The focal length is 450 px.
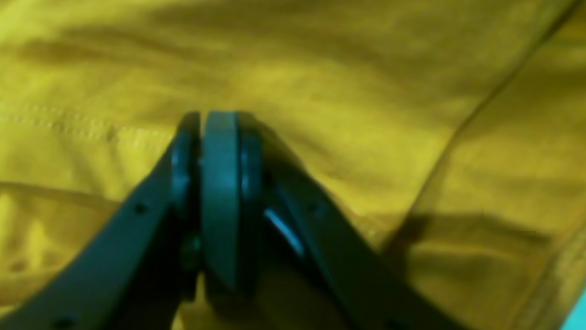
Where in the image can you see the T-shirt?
(273, 13)

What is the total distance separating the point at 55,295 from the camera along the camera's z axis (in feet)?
0.196

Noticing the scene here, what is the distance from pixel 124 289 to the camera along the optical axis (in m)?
0.063

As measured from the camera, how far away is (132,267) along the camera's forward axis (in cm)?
6.7

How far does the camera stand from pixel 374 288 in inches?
2.73

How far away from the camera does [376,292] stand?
0.069m

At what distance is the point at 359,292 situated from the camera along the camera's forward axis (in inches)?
2.68
